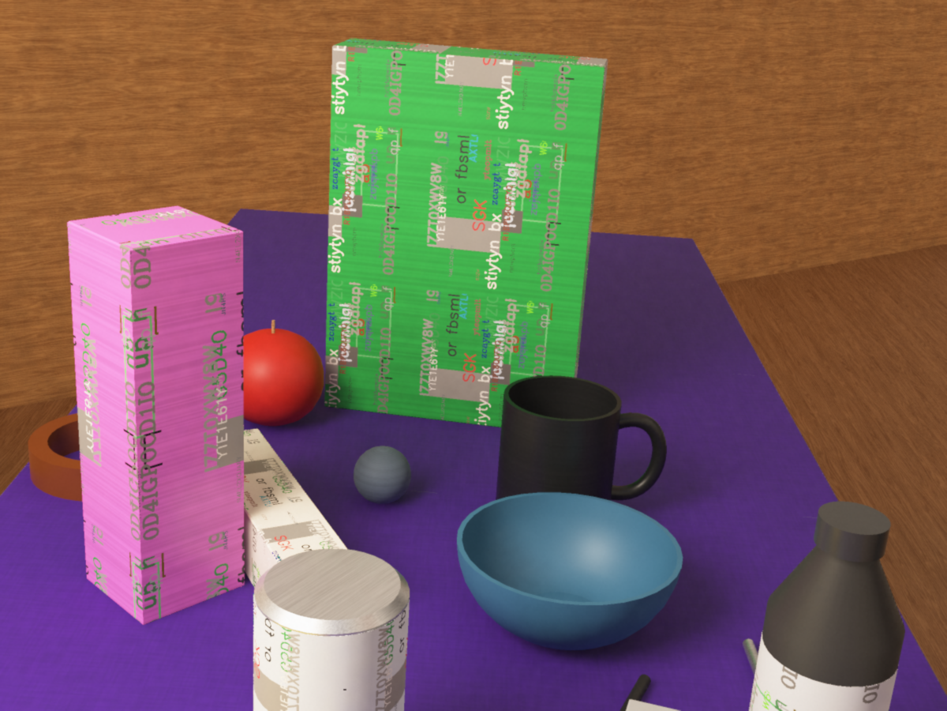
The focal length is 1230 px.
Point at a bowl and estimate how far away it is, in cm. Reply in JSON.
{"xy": [567, 567], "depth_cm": 76.7}
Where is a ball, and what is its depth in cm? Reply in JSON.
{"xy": [382, 475], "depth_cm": 83.3}
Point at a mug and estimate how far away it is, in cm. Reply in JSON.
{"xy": [568, 442], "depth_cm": 78.3}
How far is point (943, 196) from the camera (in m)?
5.058
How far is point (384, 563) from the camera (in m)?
0.541
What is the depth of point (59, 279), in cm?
299.8
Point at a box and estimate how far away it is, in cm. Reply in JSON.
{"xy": [456, 223], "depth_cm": 93.8}
